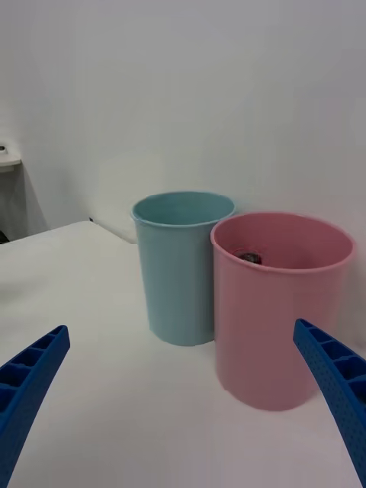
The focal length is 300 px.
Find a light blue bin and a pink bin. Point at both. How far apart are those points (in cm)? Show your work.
Light blue bin: pixel (180, 267), depth: about 42.9 cm
Pink bin: pixel (281, 328), depth: about 32.6 cm
Offset across the image: about 12.6 cm
Depth offset = 42.9 - 32.6 = 10.3 cm
Distance = sqrt(offset across the image^2 + depth offset^2) = sqrt(12.6^2 + 10.3^2) = 16.3 cm
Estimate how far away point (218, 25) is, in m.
0.428
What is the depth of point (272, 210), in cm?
46.2
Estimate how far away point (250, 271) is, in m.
0.306
